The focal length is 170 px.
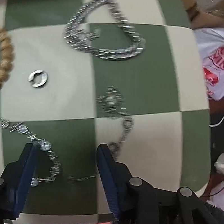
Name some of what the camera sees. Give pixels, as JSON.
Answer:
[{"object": "plastic bag", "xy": [219, 64]}, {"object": "thin silver chain", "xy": [22, 131]}, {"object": "thick silver chain", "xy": [105, 35]}, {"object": "silver ring", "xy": [38, 78]}]

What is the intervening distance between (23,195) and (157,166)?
108mm

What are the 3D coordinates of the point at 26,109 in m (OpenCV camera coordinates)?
(-0.065, -0.002, 0.122)

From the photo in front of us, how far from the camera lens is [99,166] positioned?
113 millimetres

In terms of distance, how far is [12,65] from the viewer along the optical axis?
0.12 m

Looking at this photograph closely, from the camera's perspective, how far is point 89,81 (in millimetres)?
132

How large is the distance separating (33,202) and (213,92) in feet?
2.24

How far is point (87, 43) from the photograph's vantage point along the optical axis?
0.437ft

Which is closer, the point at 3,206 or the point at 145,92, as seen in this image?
the point at 3,206

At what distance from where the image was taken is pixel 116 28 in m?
0.14

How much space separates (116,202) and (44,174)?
0.249 ft

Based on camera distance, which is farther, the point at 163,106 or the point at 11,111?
the point at 163,106

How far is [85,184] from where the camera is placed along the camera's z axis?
0.13m

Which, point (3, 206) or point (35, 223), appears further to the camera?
point (35, 223)

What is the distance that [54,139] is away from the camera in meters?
0.12

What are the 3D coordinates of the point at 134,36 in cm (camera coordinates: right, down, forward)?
(2.2, -6.4, 14.1)

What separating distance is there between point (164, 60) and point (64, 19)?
94mm

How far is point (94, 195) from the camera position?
0.424ft
